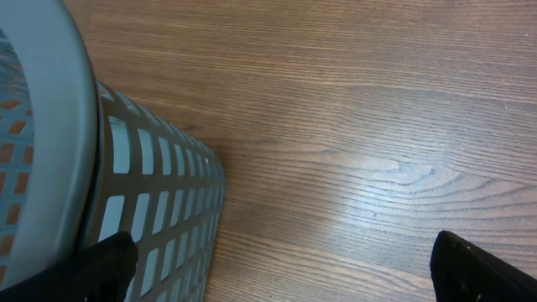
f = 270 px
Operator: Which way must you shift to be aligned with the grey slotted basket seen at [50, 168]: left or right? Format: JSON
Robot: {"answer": "left"}
